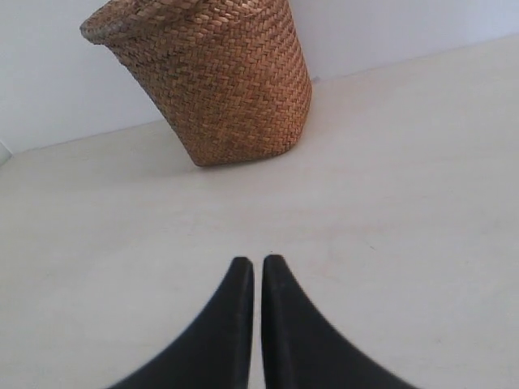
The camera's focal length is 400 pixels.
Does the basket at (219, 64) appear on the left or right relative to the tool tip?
From what I can see, left.
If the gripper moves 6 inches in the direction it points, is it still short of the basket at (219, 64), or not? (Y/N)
Y
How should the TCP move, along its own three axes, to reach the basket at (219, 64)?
The gripper should go 1.5 inches to the left, 1.4 inches up and 13.8 inches forward.
